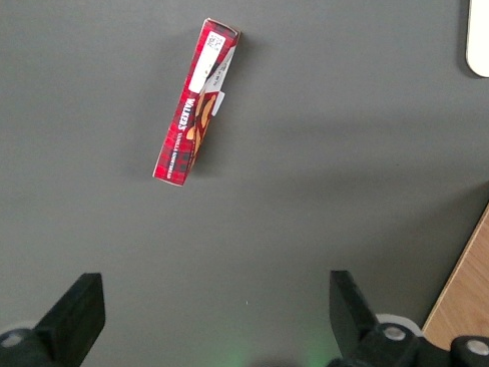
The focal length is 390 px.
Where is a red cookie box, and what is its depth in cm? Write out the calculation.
Position in the image: (197, 101)
Opposite edges: (171, 184), (225, 25)
Span in pixels = √((225 - 171)² + (184 - 25)²) = 168 px
Real span ≈ 20.4 cm
Distance from the camera = focal length × real span / span in pixels = 390 × 20.4 / 168 = 47.4 cm
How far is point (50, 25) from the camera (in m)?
0.552
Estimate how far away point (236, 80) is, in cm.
56.5
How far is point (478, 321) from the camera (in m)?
0.547
